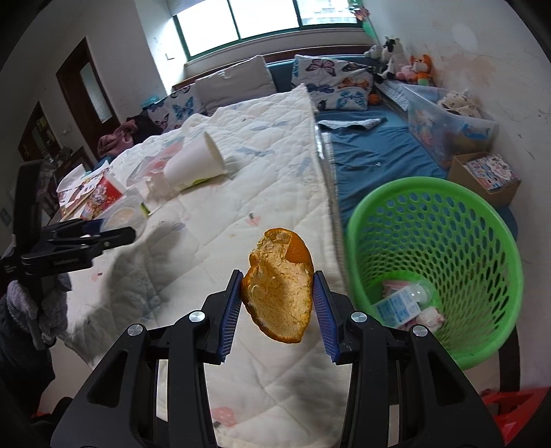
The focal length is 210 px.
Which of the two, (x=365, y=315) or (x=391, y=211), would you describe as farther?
(x=391, y=211)

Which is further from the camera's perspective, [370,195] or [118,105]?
[118,105]

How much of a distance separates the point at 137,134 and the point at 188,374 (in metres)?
2.138

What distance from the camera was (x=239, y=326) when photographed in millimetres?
159

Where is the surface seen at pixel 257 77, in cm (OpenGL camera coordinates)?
(-15.0, 106.5, -129.5)

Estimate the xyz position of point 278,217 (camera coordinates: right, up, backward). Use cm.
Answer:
(0.1, 0.5, -23.2)

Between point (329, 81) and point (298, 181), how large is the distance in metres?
1.368

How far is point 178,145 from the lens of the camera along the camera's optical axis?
1.039 feet

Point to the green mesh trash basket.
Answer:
(482, 221)

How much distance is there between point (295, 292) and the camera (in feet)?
0.363

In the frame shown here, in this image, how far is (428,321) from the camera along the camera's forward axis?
0.286 metres

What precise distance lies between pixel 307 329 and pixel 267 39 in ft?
8.094

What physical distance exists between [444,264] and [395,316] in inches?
5.64

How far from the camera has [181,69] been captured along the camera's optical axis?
1.772 meters

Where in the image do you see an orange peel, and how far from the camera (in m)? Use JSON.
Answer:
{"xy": [278, 293], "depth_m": 0.110}

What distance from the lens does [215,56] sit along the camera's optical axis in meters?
1.746

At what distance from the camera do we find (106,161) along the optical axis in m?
0.586

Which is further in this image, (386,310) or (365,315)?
(386,310)

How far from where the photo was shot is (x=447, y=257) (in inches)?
11.90
